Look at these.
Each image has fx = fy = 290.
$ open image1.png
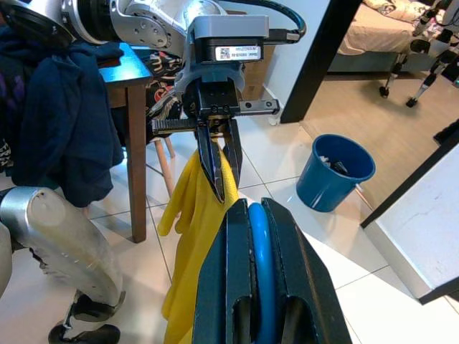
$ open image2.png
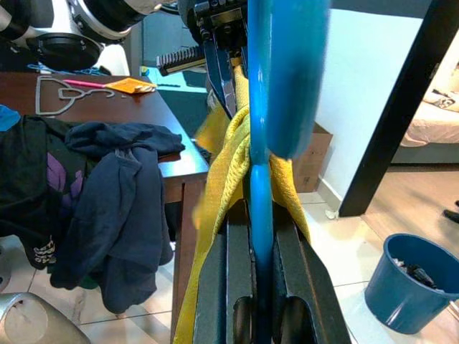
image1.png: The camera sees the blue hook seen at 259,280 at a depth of 6.9 centimetres.
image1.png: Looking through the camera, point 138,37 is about 31.2 centimetres away.
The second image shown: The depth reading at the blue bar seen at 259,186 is 8.1 centimetres.
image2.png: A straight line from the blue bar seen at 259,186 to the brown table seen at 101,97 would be 88.9 centimetres long.
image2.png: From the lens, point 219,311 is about 6.2 centimetres away.
